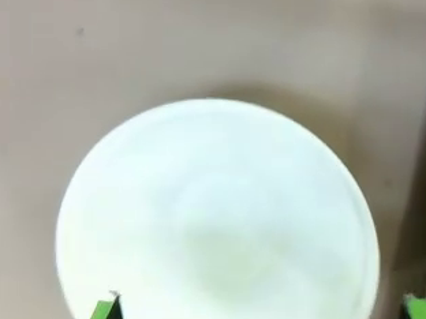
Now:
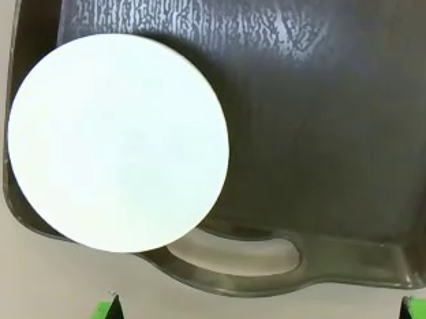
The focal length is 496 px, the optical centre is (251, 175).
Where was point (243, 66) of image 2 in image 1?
out of view
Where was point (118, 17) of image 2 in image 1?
out of view
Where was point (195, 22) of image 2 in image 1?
out of view
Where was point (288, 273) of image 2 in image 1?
out of view
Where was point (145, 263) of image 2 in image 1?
out of view
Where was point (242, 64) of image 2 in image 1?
out of view
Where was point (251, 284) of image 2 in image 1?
out of view
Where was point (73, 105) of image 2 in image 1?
out of view
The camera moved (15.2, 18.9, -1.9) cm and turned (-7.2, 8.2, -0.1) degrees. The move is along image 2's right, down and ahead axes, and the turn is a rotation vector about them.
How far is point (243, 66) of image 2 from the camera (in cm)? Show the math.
In image 1: out of view, so can't triangulate
Estimated depth ≈ 27.8 cm
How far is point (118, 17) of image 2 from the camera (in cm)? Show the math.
In image 1: out of view, so can't triangulate
Estimated depth ≈ 26.5 cm
